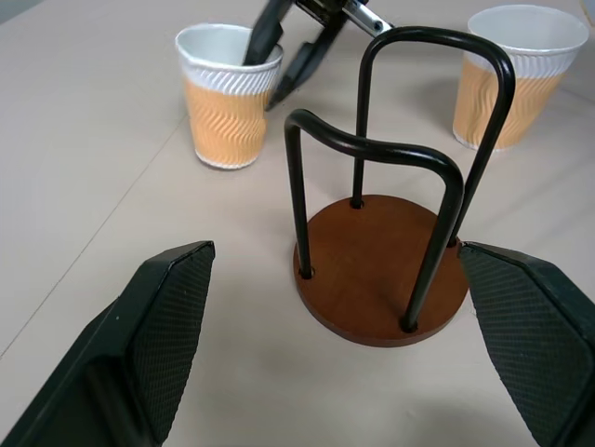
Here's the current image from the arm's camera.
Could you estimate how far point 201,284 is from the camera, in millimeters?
The camera is 93 millimeters from point 201,284.
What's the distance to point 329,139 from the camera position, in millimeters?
118 millimeters.
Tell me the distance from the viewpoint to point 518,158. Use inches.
About 11.3 inches from the camera.
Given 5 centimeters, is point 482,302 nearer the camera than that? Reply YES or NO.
NO
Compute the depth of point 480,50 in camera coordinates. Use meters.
Estimated at 0.144 meters.
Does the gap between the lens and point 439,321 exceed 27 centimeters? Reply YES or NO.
NO
